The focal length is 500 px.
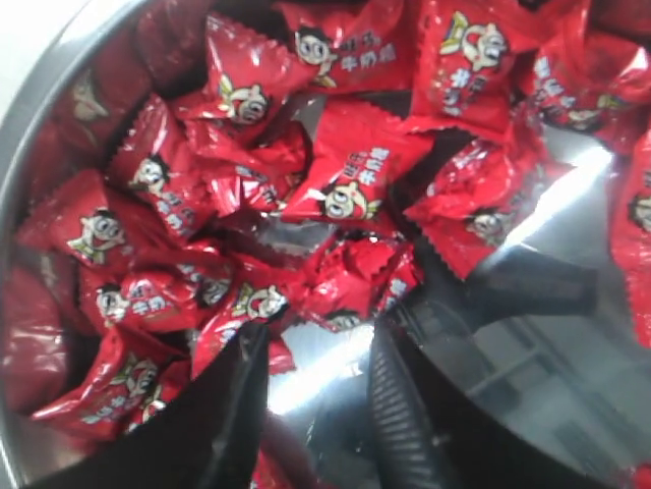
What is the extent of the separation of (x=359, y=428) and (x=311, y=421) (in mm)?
15

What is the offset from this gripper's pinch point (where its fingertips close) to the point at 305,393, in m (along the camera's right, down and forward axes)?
(-0.005, 0.022, 0.038)

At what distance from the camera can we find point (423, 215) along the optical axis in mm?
122

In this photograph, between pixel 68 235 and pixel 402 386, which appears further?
pixel 68 235

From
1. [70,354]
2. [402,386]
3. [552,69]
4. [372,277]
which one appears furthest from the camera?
[70,354]

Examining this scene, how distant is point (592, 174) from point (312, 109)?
7.5cm

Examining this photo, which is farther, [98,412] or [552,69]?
[98,412]

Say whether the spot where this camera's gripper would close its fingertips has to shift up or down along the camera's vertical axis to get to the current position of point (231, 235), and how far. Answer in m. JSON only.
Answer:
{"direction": "up", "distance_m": 0.028}

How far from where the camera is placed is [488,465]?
6.4 cm

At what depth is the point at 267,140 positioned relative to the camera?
0.138 metres

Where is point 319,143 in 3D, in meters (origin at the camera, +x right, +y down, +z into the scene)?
(-0.001, -0.021, 0.129)

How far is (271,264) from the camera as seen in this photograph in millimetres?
147

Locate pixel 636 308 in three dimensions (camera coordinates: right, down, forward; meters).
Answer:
(0.079, 0.022, 0.129)

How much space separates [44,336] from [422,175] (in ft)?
0.398

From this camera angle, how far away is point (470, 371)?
0.146m

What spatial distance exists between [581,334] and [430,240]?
0.166 feet

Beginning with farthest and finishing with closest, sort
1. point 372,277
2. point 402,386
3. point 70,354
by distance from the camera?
point 70,354, point 372,277, point 402,386

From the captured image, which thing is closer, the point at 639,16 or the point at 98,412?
the point at 639,16

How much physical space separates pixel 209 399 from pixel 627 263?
10.6 cm

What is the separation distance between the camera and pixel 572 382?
140 mm

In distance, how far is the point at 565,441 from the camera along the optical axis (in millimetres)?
143

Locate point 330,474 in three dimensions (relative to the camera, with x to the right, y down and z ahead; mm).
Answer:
(2, 80, 161)

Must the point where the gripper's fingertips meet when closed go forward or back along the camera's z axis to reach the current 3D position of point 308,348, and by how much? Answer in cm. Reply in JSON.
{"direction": "forward", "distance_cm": 3.5}

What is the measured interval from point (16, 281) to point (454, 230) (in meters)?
0.116

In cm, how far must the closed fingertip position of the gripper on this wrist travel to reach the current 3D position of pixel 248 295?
3.1

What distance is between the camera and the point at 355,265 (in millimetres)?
132

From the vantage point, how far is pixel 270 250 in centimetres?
15.0
